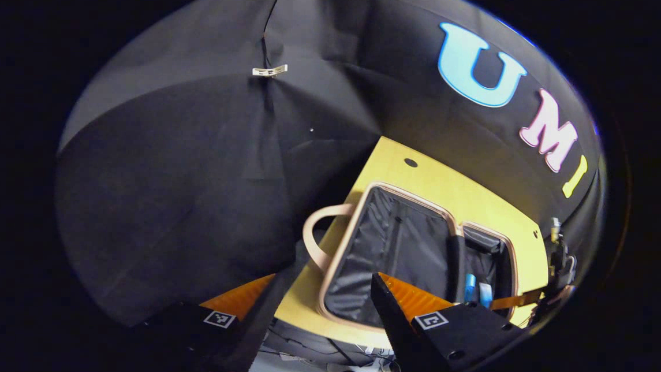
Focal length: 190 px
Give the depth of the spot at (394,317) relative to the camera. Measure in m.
0.076 m from the camera.
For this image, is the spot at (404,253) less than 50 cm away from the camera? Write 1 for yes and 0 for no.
1
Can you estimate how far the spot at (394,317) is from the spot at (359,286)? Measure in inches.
I get 6.9 in.
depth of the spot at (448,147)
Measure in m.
It's roughly 0.567 m from the lens.
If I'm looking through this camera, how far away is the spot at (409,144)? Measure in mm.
It's roughly 646 mm from the lens.
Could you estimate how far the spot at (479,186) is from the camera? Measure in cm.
I'd say 59.2 cm.
